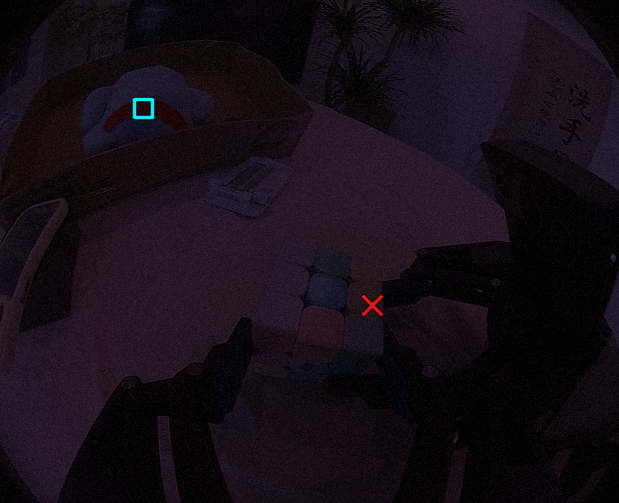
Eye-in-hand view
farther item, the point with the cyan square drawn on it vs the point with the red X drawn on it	the point with the cyan square drawn on it
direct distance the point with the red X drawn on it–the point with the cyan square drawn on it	10.5 in
